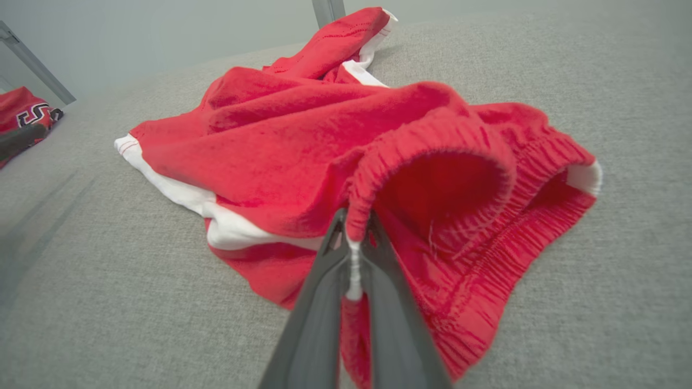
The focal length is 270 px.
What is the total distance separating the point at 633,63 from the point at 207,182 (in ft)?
1.026

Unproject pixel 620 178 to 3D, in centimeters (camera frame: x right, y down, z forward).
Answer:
(14.2, -0.8, 13.2)

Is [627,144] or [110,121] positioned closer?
[627,144]

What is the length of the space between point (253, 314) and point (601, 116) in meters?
0.233

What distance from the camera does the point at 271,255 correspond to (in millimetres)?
135

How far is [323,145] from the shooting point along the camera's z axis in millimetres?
138

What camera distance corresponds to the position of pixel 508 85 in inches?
7.70

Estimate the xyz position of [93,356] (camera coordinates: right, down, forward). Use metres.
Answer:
(-0.143, 0.093, 0.143)

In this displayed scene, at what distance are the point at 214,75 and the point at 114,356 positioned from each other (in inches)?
12.53

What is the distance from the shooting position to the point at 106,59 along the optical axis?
793 mm

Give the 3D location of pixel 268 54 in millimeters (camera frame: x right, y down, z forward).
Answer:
(-103, -185, 354)

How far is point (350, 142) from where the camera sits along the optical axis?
138 millimetres

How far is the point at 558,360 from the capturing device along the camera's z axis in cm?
9.7

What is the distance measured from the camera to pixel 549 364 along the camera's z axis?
97mm

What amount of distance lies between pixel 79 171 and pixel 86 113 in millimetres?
199

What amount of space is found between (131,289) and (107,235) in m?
0.060

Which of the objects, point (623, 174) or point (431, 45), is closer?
point (623, 174)

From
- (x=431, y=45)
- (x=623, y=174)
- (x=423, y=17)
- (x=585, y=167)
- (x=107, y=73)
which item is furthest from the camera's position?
(x=107, y=73)

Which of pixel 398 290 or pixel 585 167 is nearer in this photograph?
pixel 398 290

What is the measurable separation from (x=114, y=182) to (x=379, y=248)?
0.260m

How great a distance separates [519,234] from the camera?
11.6cm

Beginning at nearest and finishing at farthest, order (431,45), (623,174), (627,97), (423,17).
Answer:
1. (623,174)
2. (627,97)
3. (431,45)
4. (423,17)

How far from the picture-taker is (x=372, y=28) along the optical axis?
0.772ft
